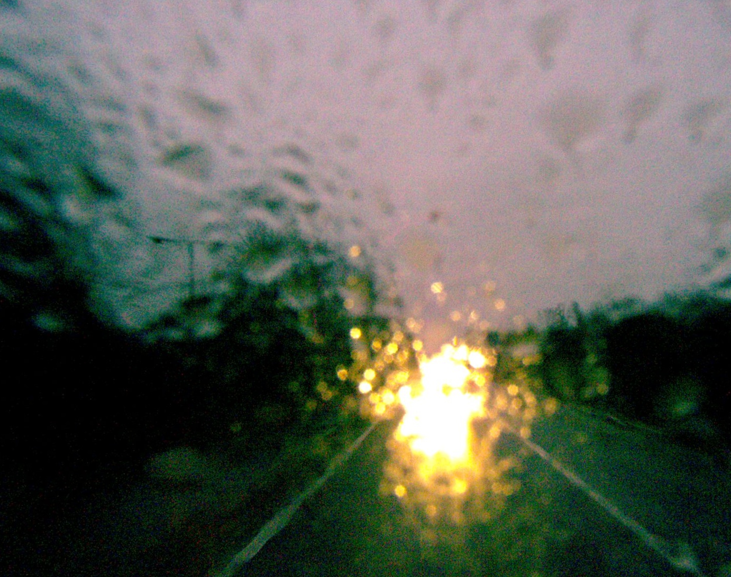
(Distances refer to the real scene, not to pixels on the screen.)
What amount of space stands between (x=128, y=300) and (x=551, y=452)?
1477 cm

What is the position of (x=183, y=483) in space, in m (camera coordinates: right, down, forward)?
(-2.99, 3.26, 8.08)

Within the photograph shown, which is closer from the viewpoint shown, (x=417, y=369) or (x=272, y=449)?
(x=272, y=449)

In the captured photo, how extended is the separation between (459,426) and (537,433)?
2459mm

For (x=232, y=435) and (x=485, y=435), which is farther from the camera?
(x=232, y=435)

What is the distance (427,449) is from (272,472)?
288 cm

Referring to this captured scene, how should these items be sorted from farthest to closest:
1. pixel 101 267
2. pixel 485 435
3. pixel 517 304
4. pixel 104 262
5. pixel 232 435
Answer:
pixel 104 262 > pixel 101 267 > pixel 232 435 > pixel 485 435 > pixel 517 304

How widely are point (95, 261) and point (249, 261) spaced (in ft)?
118

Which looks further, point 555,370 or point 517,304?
point 555,370

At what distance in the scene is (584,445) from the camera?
8776 millimetres

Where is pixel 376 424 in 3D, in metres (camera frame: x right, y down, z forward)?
(0.34, 4.10, 14.26)

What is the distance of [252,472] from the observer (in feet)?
28.7

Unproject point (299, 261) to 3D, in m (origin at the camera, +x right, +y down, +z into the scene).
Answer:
(-8.06, -3.15, 64.81)

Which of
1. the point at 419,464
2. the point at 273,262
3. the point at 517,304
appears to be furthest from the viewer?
the point at 273,262

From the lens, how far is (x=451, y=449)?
894 cm

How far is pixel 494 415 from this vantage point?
14394 mm

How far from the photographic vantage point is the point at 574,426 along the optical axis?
1166 centimetres

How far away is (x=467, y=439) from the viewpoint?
392 inches

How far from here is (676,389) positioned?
17030 mm

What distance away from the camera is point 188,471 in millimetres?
9188

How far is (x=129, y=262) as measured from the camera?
17.0 metres

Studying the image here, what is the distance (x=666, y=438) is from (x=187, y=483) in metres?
9.81

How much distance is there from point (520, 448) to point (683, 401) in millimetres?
11824
